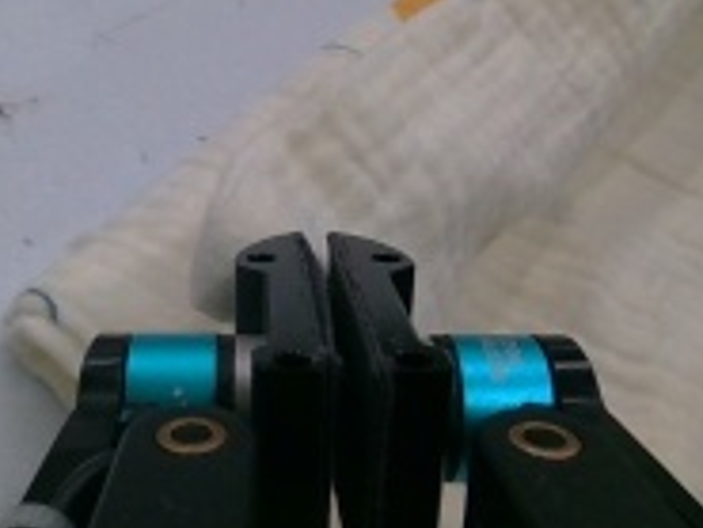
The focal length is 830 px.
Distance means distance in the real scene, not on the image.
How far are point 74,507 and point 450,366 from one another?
0.122ft

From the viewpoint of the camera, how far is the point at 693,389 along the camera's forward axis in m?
0.204

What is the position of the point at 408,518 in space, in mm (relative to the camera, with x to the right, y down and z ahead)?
(5, 25, 82)

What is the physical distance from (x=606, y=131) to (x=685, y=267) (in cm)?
5.1

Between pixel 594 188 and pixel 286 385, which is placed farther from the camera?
pixel 594 188

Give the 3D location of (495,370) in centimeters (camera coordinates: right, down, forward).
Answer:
(1.4, 1.1, 8.5)

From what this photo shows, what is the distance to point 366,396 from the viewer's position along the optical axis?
0.086 m

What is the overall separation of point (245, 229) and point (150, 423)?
0.093 m

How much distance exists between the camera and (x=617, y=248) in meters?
0.227

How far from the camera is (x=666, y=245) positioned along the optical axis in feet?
0.764

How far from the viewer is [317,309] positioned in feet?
0.310

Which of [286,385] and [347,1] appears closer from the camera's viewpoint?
[286,385]

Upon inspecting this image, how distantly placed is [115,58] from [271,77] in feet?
0.146

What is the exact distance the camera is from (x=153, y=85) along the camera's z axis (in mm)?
223

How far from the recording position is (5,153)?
19.5 cm

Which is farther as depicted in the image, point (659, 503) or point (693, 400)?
point (693, 400)

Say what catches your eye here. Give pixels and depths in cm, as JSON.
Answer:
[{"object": "cloth", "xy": [609, 153], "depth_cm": 25.1}]

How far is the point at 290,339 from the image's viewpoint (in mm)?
85
